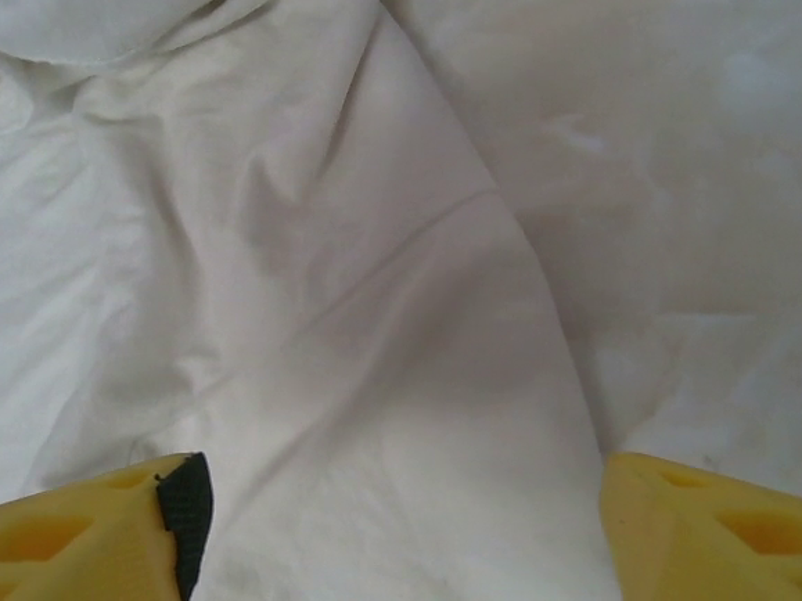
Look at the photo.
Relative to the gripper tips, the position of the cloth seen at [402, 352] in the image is higher.
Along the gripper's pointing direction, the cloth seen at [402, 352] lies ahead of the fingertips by 6.7 cm.
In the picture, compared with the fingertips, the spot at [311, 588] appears lower.
